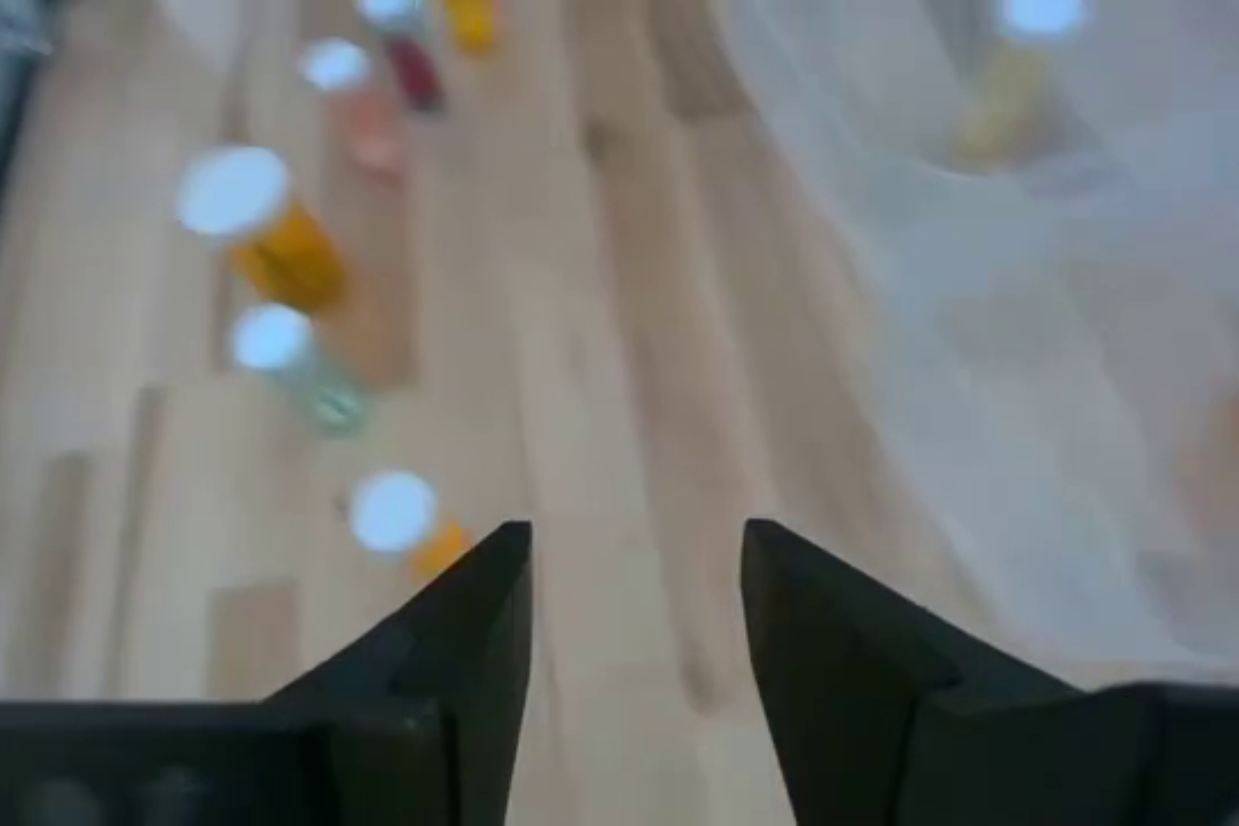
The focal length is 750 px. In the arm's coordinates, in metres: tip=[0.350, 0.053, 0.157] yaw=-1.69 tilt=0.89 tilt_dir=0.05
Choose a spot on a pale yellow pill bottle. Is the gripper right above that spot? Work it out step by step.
Pale yellow pill bottle: at (239, 207)
Going straight down, the gripper lands at: (682, 707)
Gap right in the picture ≈ -0.153 m
Gap up in the picture ≈ 0.177 m
Picture right, in the arm's axes = (cos(yaw), sin(yaw)) = (cos(-1.69), sin(-1.69)) = (-0.119, -0.993)
Picture up, in the arm's axes = (-sin(yaw), cos(yaw)) = (0.993, -0.119)
Move = gap right × picture right + gap up × picture up = -0.153 × (-0.119, -0.993) + 0.177 × (0.993, -0.119) = (0.194, 0.131) m
Target = tip + move = (0.350, 0.053) + (0.194, 0.131) = (0.544, 0.184) m
Distance to move = √(0.194² + 0.131²) = 0.234 m
Lined up (within 0.02 m)? 0.234 ≥ 0.02, so no
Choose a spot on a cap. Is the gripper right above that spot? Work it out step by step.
Cap: at (269, 331)
Going straight down, the gripper lands at: (682, 707)
Gap right in the picture ≈ -0.133 m
Gap up in the picture ≈ 0.120 m
Picture right, in the arm's axes = (cos(yaw), sin(yaw)) = (cos(-1.69), sin(-1.69)) = (-0.119, -0.993)
Picture up, in the arm's axes = (-sin(yaw), cos(yaw)) = (0.993, -0.119)
Move = gap right × picture right + gap up × picture up = -0.133 × (-0.119, -0.993) + 0.120 × (0.993, -0.119) = (0.135, 0.118) m
Target = tip + move = (0.350, 0.053) + (0.135, 0.118) = (0.485, 0.171) m
Distance to move = √(0.135² + 0.118²) = 0.179 m
Lined up (within 0.02 m)? 0.179 ≥ 0.02, so no
